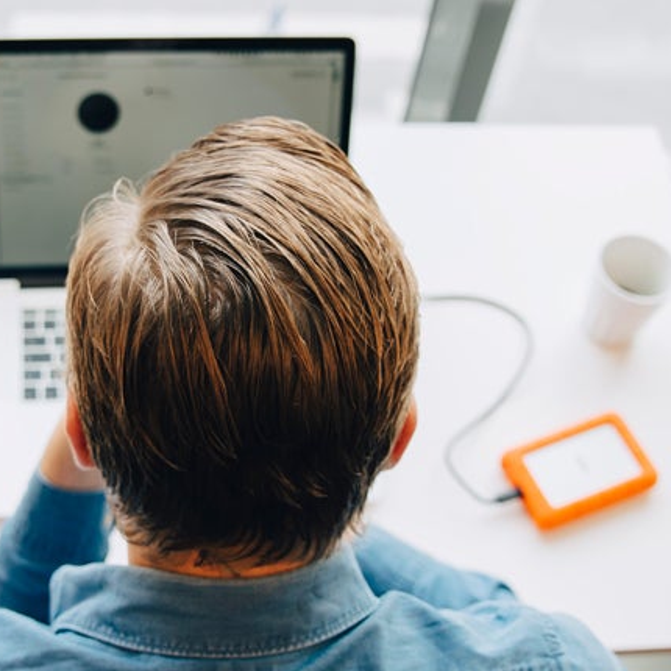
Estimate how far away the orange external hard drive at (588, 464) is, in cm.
116.3
